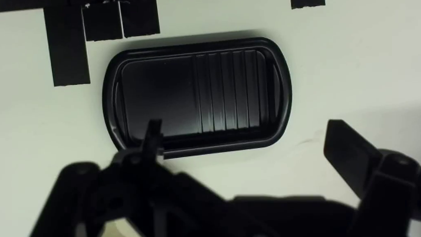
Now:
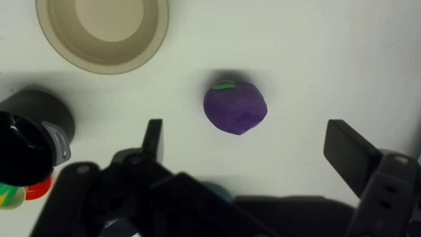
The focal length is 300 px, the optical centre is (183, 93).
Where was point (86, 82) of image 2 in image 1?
out of view
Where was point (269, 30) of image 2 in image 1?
hidden
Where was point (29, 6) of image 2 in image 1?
hidden
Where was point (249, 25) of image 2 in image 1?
hidden
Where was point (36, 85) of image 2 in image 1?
out of view
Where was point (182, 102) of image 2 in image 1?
out of view
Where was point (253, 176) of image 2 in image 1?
out of view
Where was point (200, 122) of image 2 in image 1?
out of view
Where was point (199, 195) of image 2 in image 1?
on the gripper
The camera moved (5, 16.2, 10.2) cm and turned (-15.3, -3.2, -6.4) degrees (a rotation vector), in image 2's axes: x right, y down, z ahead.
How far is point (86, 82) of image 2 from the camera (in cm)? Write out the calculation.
Same point in image 1: out of view, so can't triangulate
Estimated depth: about 43.1 cm
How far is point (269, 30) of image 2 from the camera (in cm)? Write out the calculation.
Same point in image 1: hidden, so can't triangulate
Estimated depth: about 40.0 cm
